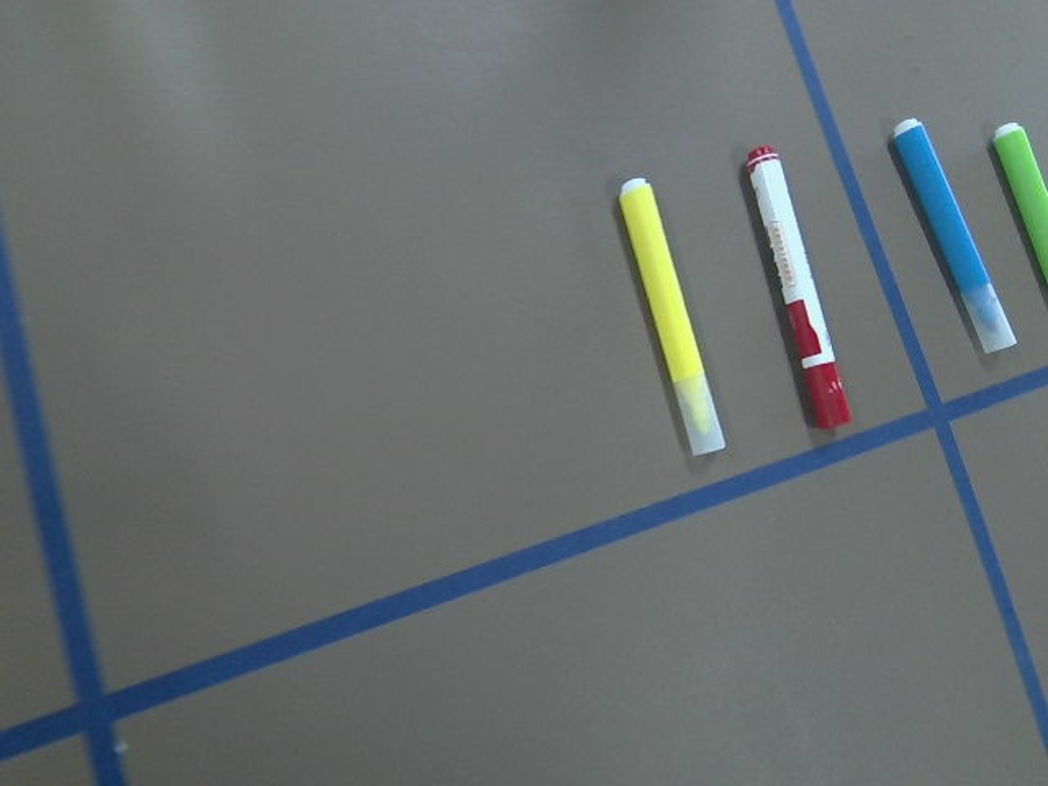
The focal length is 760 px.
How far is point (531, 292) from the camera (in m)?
0.33
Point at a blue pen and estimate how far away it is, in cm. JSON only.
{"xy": [914, 148], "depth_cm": 37.8}
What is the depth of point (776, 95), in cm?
37.4
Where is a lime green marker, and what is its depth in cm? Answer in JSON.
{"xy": [1012, 148], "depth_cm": 39.7}
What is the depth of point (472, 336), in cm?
31.6
